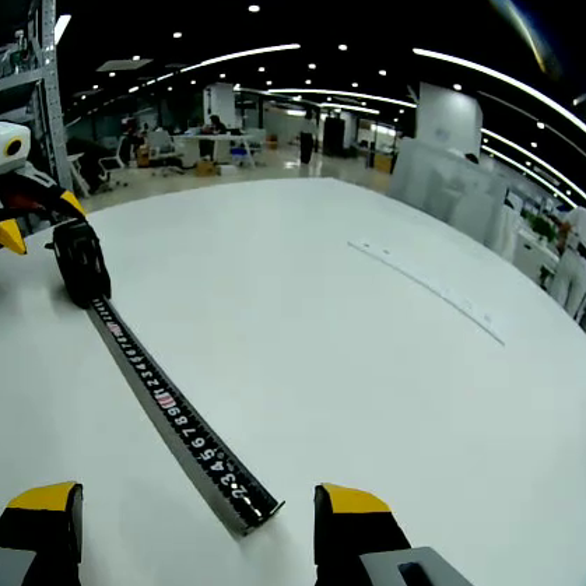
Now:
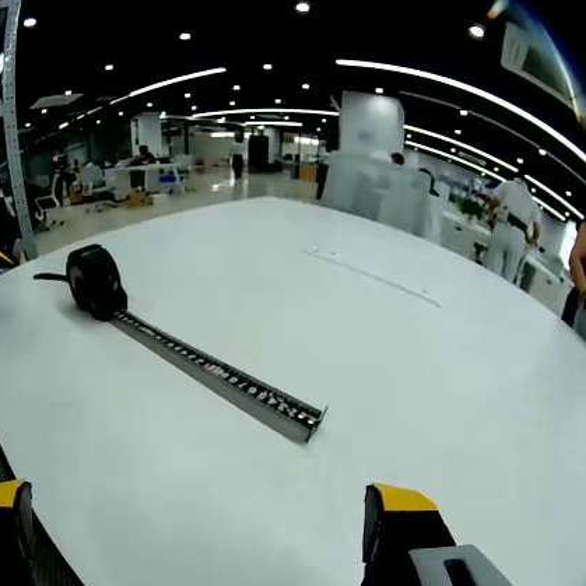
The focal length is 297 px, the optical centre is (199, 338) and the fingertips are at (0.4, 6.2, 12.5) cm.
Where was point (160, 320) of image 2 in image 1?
[139, 312]
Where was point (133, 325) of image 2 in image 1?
[105, 318]
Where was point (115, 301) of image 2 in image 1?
[96, 287]
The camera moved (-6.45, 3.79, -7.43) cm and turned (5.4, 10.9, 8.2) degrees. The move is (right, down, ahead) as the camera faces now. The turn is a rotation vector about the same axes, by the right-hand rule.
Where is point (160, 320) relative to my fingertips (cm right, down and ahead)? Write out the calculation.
Same point in image 1: (139, 312)
Lens distortion: small
Without the rotation = (139, 312) rotated by (-5.4, -10.9, -8.2) degrees = (76, 353)
Parallax in x = 76 − 160 = -84 px
Pixels from centre = 76 − 199 = -123 px
Depth = (focal length × move right − pixels from centre × move ahead) ÷ parallax = (297 × (-6.45) − (-123) × (-7.43)) ÷ (-84) = (-1915.65 − 913.89) ÷ (-84) = -2829.54 ÷ (-84) = 33.7 cm
Right of the camera ≈ -4.6 cm
Down from the camera ≈ -2.1 cm
From the fingertips = (right, down, depth) − fingertips = (-4.6, -2.1, 33.7) − (0.4, 6.2, 12.5) = (-5.0, -8.3, 21.2) cm
Would the fingertips close on that exact spot? no
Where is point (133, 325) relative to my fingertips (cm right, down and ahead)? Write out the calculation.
Same point in image 1: (105, 318)
Lens distortion: small
Without the rotation = (105, 318) rotated by (-5.4, -10.9, -8.2) degrees = (38, 365)
Parallax in x = 38 − 133 = -95 px
Pixels from centre = 38 − 199 = -161 px
Depth = (focal length × move right − pixels from centre × move ahead) ÷ parallax = (297 × (-6.45) − (-161) × (-7.43)) ÷ (-95) = (-1915.65 − 1196.23) ÷ (-95) = -3111.88 ÷ (-95) = 32.8 cm
Right of the camera ≈ -7.5 cm
Down from the camera ≈ -1.6 cm
From the fingertips = (right, down, depth) − fingertips = (-7.5, -1.6, 32.8) − (0.4, 6.2, 12.5) = (-7.9, -7.8, 20.3) cm
Would the fingertips close on that exact spot? no
